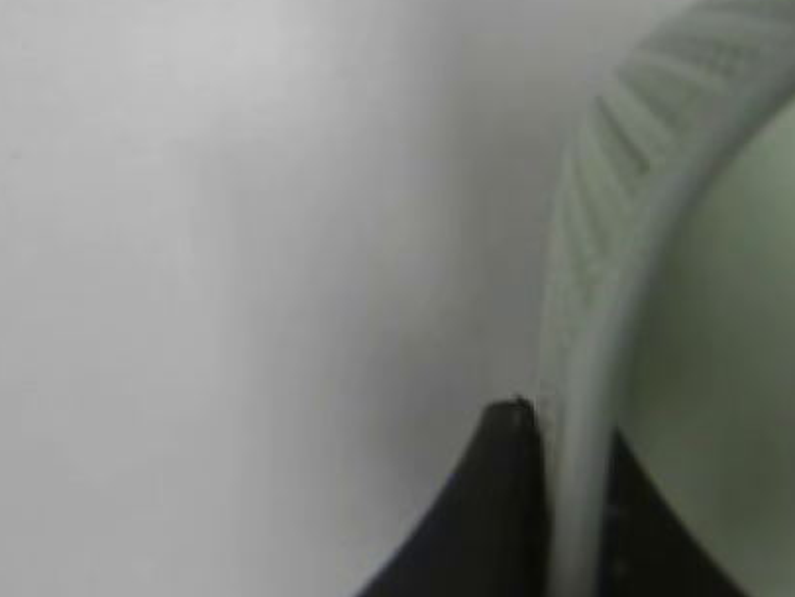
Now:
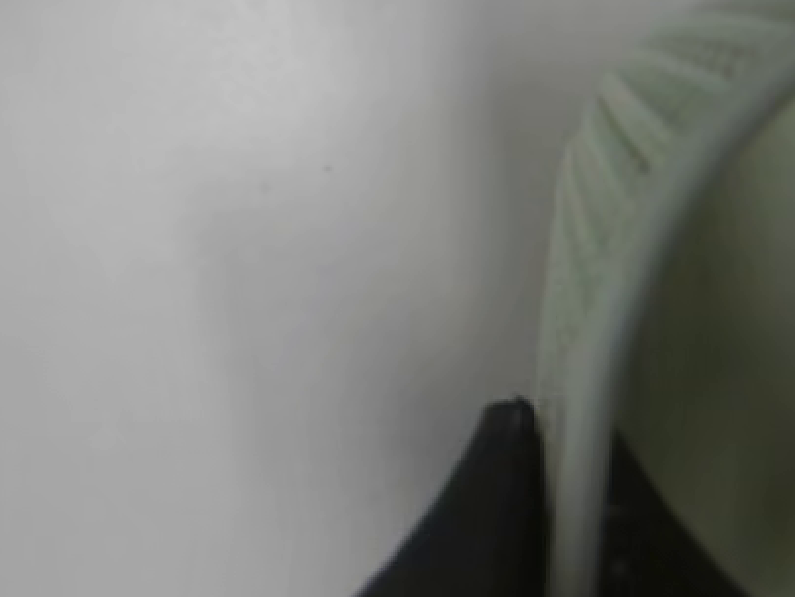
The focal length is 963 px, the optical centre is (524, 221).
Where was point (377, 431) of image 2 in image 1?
[384, 303]
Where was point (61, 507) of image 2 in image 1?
[110, 368]
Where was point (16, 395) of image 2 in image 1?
[74, 267]
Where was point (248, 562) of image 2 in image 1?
[271, 418]
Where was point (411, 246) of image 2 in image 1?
[415, 142]
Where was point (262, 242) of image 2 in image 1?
[288, 136]
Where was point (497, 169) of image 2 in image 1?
[488, 76]
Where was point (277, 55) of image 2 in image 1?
out of view
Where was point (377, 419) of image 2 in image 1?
[384, 293]
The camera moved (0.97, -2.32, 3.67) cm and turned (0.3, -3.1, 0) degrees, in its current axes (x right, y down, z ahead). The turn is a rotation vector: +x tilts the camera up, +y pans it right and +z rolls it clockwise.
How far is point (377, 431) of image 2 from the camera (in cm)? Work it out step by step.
Same point in image 1: (384, 303)
Lens distortion: small
Corrected for the turn = (384, 303) rotated by (-0.3, 3.1, 0) degrees = (437, 308)
Parallax in y = 308 - 431 = -123 px
Pixels from centre = 308 - 221 = 87 px
Depth = (focal length * move down - pixels from centre * move ahead) / parallax = (963 * (-2.32) - 87 * 3.67) / (-123) = (-2234.16 - 319.29) / (-123) = -2553.45 / (-123) = 20.8 cm
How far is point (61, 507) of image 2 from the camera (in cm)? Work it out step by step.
Same point in image 1: (110, 368)
Lens distortion: small
Corrected for the turn = (110, 368) rotated by (-0.3, 3.1, 0) degrees = (170, 370)
Parallax in y = 370 - 507 = -137 px
Pixels from centre = 370 - 221 = 149 px
Depth = (focal length * move down - pixels from centre * move ahead) / parallax = (963 * (-2.32) - 149 * 3.67) / (-137) = (-2234.16 - 546.83) / (-137) = -2780.99 / (-137) = 20.3 cm
